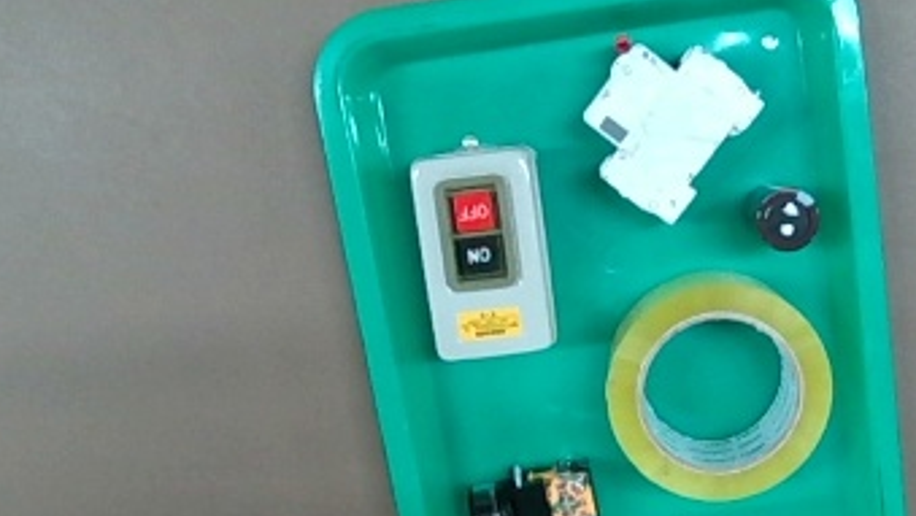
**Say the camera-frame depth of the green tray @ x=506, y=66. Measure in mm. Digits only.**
527

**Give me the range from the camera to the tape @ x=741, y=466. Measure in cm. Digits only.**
53.0

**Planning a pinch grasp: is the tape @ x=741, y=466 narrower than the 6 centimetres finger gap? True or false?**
false

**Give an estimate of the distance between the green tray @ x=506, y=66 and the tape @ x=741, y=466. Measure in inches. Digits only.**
9.2

